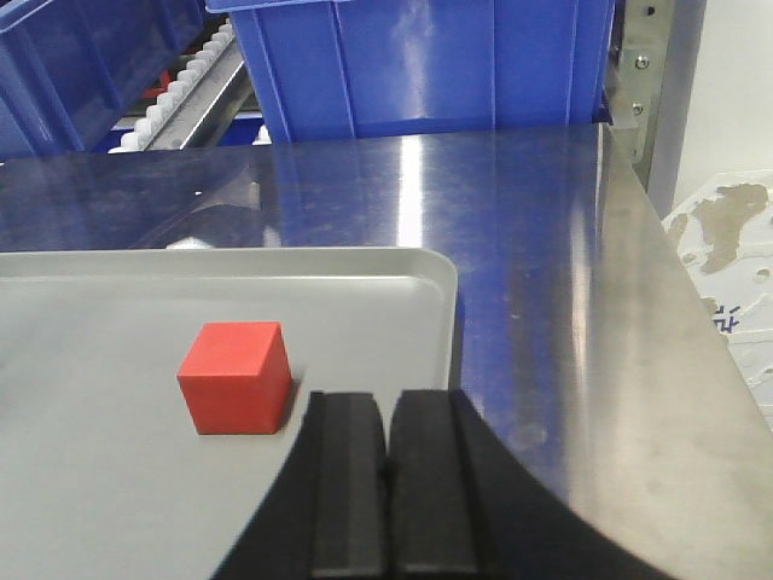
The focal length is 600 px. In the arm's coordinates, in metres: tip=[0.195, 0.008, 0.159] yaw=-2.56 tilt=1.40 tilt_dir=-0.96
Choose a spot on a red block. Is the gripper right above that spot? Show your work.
Red block: pixel (234, 380)
Going straight down, the gripper lands at: (387, 417)
Offset right in the picture ≈ -0.073 m
Offset up in the picture ≈ 0.100 m
Picture right, in the arm's axes = (cos(yaw), sin(yaw)) = (cos(-2.56), sin(-2.56)) = (-0.836, -0.549)
Picture up, in the arm's axes = (-sin(yaw), cos(yaw)) = (0.549, -0.836)
Move = offset right · picture right + offset up · picture up = -0.073 · (-0.836, -0.549) + 0.100 · (0.549, -0.836) = (0.116, -0.044) m
Target = tip + move = (0.195, 0.008) + (0.116, -0.044) = (0.311, -0.036) m
Distance to move = √(0.116² + (-0.044)²) = 0.124 m
Lined up (within 0.02 m)? 0.124 ≥ 0.02, so no
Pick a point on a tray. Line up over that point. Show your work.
Tray: pixel (114, 489)
Going straight down, the gripper lands at: (387, 417)
Offset right in the picture ≈ -0.129 m
Offset up in the picture ≈ 0.077 m, after correcting for the viewing angle (in raw pixels, the point is below the landing spot)
Picture right, in the arm's axes = (cos(yaw), sin(yaw)) = (cos(-2.56), sin(-2.56)) = (-0.836, -0.549)
Picture up, in the arm's axes = (-sin(yaw), cos(yaw)) = (0.549, -0.836)
Move = offset right · picture right + offset up · picture up = -0.129 · (-0.836, -0.549) + 0.077 · (0.549, -0.836) = (0.150, 0.006) m
Target = tip + move = (0.195, 0.008) + (0.150, 0.006) = (0.345, 0.014) m
Distance to move = √(0.150² + 0.006²) = 0.150 m
Lined up before the move (within 0.02 m)? 0.150 ≥ 0.02, so no
